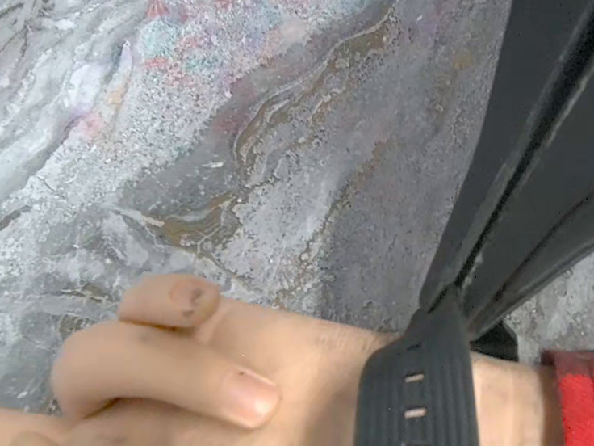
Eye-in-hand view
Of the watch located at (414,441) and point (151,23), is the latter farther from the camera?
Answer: Yes
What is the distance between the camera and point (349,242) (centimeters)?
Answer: 19.6 centimeters
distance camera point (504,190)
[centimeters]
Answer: 10.2 centimeters
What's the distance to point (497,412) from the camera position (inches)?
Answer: 3.9 inches
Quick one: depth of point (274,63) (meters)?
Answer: 0.241 meters
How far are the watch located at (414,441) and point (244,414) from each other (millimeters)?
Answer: 42 millimeters
